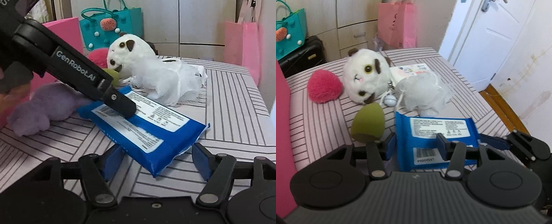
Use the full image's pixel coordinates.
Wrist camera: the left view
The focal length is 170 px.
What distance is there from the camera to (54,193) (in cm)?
5.8

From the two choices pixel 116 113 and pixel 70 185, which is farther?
pixel 116 113

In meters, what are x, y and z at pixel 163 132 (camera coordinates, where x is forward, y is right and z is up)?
(0.158, 0.023, -0.018)

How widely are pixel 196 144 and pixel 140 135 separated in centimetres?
5.5

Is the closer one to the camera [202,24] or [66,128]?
[66,128]

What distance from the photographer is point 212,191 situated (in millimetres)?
59

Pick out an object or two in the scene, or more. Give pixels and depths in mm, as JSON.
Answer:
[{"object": "striped tabletop", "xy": [234, 110], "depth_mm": 210}, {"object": "blue wipes pack", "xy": [149, 126], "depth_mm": 166}]

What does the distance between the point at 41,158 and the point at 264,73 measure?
2.277 ft

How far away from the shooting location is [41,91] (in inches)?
8.47

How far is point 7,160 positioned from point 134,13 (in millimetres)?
906

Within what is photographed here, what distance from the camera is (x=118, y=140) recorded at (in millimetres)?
164

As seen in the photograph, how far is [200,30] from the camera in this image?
36.99 inches

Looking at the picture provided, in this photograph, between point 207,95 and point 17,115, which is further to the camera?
point 207,95

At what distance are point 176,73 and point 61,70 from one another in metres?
0.146

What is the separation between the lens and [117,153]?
129mm

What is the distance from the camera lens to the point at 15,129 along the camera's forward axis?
17.7cm

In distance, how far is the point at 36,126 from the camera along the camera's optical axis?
188mm

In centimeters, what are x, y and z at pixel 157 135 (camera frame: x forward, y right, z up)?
(15.5, 1.7, -2.1)
